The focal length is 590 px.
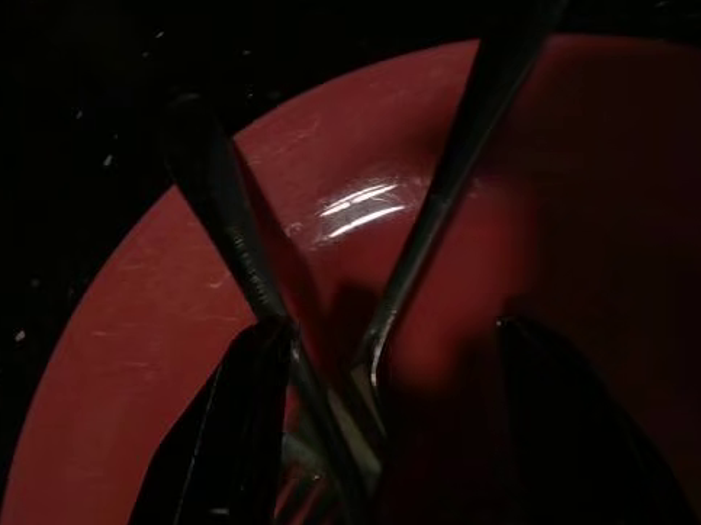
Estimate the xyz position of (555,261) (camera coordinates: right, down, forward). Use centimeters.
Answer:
(4.1, 0.0, 12.0)

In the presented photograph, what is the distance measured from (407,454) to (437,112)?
7.6cm

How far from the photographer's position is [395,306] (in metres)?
0.119

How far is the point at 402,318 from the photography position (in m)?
0.131

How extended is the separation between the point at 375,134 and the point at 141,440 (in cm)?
9.4

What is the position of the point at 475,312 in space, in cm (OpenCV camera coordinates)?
(2.6, 1.1, 12.5)

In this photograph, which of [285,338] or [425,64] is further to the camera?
[425,64]

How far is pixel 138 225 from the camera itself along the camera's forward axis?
0.479 feet

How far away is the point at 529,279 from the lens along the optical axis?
12.1cm

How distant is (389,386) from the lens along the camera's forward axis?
128 millimetres

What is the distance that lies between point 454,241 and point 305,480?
0.194 feet

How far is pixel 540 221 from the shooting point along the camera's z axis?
0.402 feet

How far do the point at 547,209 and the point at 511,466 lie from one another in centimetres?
5.2

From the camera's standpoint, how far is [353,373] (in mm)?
119

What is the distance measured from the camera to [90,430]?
0.147 metres

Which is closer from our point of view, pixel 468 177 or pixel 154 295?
pixel 468 177

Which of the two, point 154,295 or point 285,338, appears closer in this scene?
point 285,338
